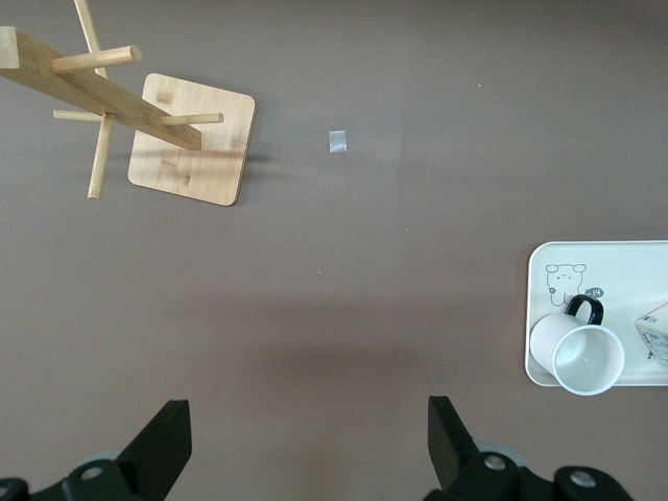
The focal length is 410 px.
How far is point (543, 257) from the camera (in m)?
0.59
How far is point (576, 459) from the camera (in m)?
0.62
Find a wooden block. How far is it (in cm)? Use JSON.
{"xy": [205, 174], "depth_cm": 58.5}
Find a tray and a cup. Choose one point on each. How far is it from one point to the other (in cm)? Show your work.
Tray: at (622, 273), depth ≈ 59.1 cm
Cup: at (580, 352), depth ≈ 57.8 cm
Gap in the image plane ≈ 13.2 cm
Depth gap = 59.1 - 57.8 = 1.3 cm
Distance = sqrt(gap in the image plane^2 + depth gap^2) = sqrt(13.2^2 + 1.3^2) = 13.3 cm
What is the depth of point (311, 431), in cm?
62.5
